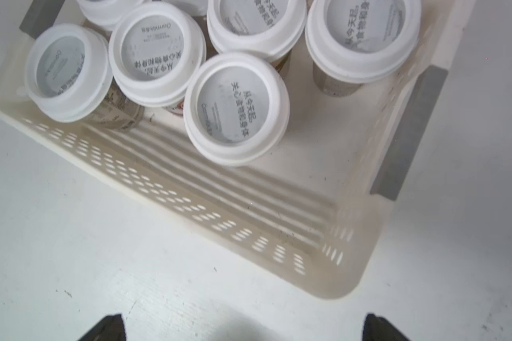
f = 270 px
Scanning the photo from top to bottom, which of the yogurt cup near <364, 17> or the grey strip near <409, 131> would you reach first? the yogurt cup
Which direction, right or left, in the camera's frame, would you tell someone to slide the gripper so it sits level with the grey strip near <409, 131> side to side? right
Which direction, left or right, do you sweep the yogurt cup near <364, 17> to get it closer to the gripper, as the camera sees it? left
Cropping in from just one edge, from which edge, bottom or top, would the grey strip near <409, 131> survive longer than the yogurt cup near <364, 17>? top
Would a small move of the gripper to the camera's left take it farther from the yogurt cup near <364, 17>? yes
